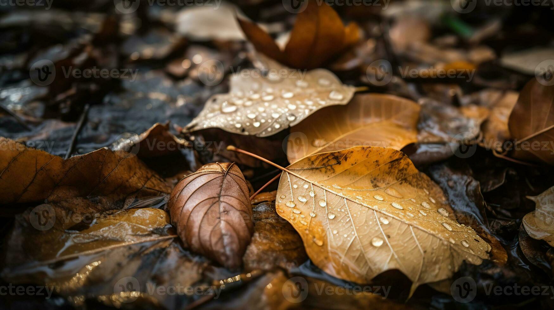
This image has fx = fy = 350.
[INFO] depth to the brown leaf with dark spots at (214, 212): 4.5 inches.
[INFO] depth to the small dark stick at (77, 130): 6.3 inches.
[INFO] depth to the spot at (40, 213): 4.4 inches.
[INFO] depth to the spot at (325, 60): 7.4 inches.
